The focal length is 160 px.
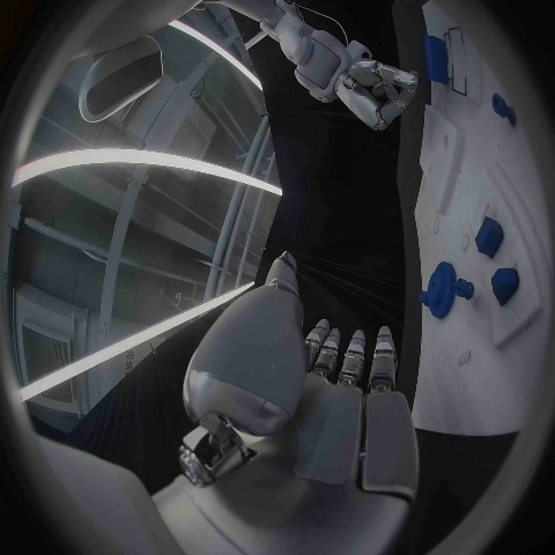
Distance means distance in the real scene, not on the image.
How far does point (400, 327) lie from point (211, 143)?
2914 mm

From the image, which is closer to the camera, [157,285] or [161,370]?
[161,370]

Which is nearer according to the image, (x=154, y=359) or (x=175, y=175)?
(x=154, y=359)

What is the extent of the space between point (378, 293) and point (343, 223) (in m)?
0.562

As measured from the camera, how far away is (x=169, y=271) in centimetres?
190.8

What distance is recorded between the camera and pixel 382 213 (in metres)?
1.013

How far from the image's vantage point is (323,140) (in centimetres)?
106.6

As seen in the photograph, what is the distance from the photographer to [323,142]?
107.9cm

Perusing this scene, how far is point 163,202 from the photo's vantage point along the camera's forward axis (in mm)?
1651

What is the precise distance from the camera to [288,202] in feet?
5.676

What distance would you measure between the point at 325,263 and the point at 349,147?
2.495ft

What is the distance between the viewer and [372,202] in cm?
108.3

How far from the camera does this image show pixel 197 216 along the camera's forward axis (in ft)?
6.670

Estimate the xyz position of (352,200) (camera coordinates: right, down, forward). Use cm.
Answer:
(64.2, -55.1, 122.8)

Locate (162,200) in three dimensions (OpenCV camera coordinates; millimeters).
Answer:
(-1552, -828, 1632)

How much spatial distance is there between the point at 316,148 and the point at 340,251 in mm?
751

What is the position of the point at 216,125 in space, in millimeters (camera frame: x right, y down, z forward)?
(-1030, -2016, 1975)

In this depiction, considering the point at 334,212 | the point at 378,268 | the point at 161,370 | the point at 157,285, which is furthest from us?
the point at 157,285

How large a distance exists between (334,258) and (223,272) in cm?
164.3

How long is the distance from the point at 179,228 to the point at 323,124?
6.573 feet

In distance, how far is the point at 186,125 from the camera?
163.5 cm

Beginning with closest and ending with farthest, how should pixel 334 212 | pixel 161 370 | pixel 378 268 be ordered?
pixel 161 370
pixel 378 268
pixel 334 212

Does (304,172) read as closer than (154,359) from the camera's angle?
No
